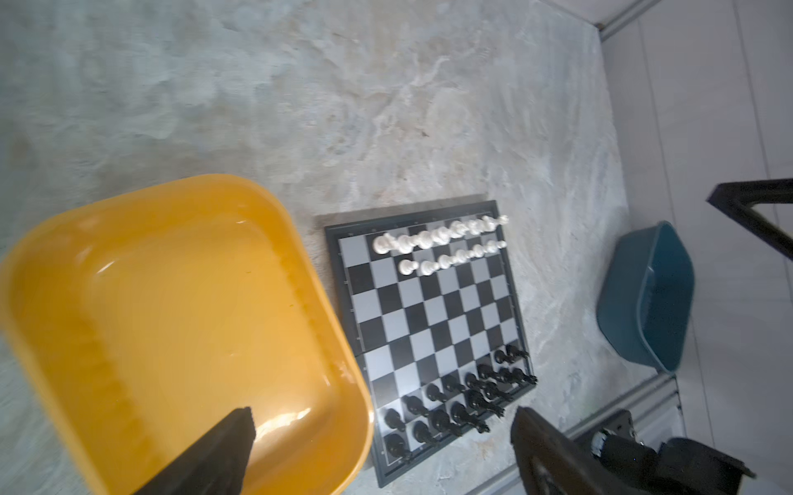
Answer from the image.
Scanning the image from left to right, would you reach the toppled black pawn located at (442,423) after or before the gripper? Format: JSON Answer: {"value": "after"}
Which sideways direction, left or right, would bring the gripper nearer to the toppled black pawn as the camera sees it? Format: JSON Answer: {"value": "right"}
